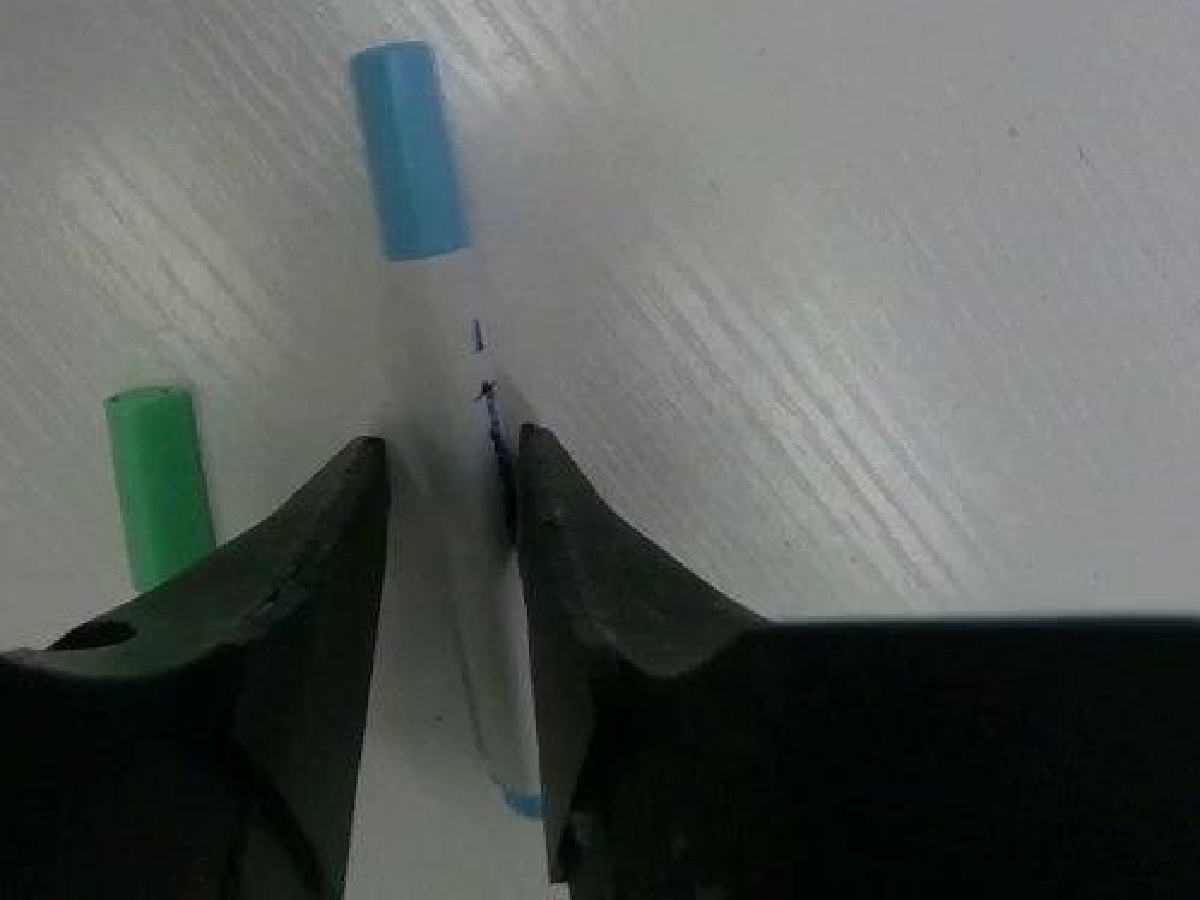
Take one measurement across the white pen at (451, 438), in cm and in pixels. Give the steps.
Real size ≈ 12.4 cm
Edges: (392, 44), (505, 796)
Apparent size = √((505 - 392)² + (796 - 44)²) = 760 px
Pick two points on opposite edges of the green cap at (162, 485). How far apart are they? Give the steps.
Real size ≈ 1.2 cm
Edges: (120, 493), (203, 479)
Apparent size = √((203 - 120)² + (493 - 479)²) = 84 px
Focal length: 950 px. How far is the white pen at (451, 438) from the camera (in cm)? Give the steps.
Distance = focal length · real size / apparent size = 950 · 12.4 / 760 = 15.5 cm
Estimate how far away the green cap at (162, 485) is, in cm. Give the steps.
Distance = focal length · real size / apparent size = 950 · 1.2 / 84 = 13.6 cm
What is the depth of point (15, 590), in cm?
15.4
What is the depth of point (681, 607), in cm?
8.0
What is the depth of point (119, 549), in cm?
15.3
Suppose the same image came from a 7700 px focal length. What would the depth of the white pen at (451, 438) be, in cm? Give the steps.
Distance = focal length · real size / apparent size = 7700 · 12.4 / 760 = 125.6 cm
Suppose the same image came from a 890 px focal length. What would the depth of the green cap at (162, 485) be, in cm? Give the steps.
Distance = focal length · real size / apparent size = 890 · 1.2 / 84 = 12.7 cm
